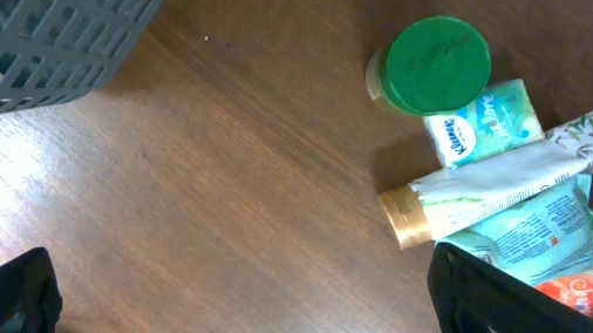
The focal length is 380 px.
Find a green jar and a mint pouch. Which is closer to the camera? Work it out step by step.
Green jar: at (429, 72), depth ≈ 25.1 cm
Mint pouch: at (492, 126), depth ≈ 29.7 cm
Compare the depths: 25.1 < 29.7
Closer: green jar
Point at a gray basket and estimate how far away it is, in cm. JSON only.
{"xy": [15, 1], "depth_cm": 18.6}
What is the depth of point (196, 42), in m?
0.362
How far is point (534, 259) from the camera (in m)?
0.283
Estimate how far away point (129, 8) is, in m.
0.289
